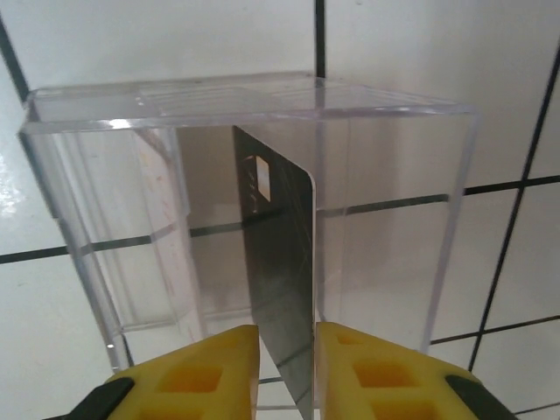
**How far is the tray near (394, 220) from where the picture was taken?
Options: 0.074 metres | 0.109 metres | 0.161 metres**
0.161 metres

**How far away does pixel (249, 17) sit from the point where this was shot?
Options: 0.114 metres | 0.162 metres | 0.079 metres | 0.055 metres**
0.114 metres

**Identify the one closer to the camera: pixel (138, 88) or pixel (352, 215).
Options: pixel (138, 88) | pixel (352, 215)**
pixel (138, 88)

